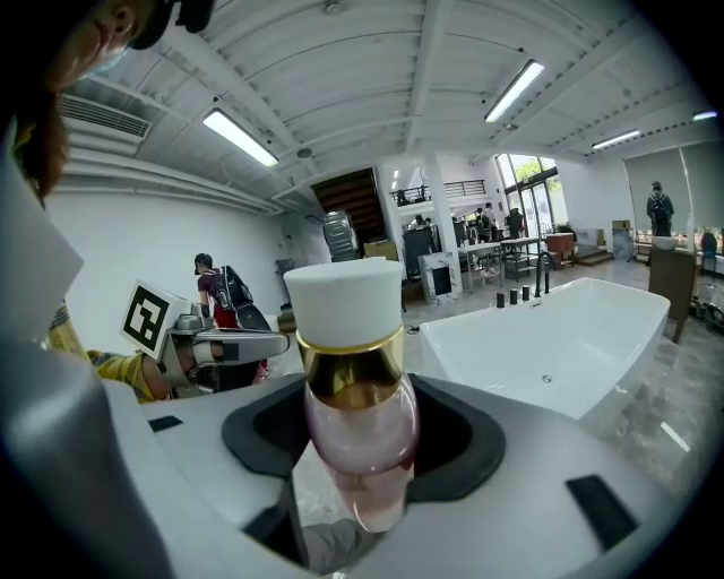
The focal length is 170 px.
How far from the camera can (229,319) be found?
1.249 meters

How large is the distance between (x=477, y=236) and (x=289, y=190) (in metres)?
3.725

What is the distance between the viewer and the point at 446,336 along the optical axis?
0.820 m

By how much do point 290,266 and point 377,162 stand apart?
3.016 meters

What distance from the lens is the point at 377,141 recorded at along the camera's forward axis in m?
2.344

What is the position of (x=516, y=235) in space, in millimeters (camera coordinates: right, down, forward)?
(3444, -1224, 2981)

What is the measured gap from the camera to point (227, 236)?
2.429m

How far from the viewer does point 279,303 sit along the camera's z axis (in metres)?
3.585

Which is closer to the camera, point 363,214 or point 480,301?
point 480,301

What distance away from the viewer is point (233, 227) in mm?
2565

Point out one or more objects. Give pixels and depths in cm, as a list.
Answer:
- bathtub (498, 340): 78.6 cm
- pink bottle (356, 435): 6.5 cm

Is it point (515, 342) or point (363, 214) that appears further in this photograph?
point (363, 214)

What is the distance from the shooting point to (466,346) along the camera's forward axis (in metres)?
0.808

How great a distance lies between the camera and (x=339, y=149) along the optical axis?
7.848 feet

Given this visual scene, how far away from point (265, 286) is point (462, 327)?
3491 mm

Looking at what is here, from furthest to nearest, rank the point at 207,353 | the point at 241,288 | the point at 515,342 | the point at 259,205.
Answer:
the point at 259,205
the point at 241,288
the point at 515,342
the point at 207,353

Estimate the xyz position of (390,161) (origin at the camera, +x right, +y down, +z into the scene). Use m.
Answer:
(0.517, -2.377, 2.691)

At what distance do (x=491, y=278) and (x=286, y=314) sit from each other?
14.525ft
